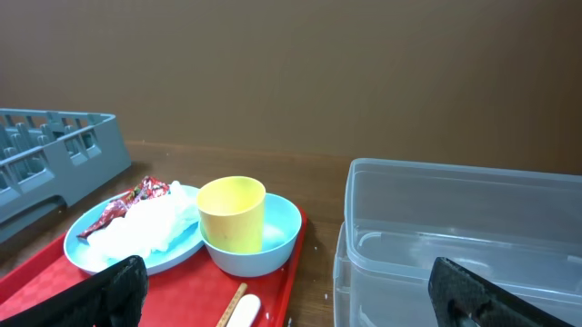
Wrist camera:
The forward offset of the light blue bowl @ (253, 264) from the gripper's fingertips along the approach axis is 165 millimeters.
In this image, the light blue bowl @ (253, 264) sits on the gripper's left.
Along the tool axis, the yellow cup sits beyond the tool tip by 231 millimeters.
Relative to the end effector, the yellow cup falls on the left.
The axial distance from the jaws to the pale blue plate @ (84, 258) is 192 millimeters.
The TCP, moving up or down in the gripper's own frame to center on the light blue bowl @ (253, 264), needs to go 155 millimeters down.
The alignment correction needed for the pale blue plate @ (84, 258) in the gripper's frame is 241 millimeters to the left and 174 millimeters down.
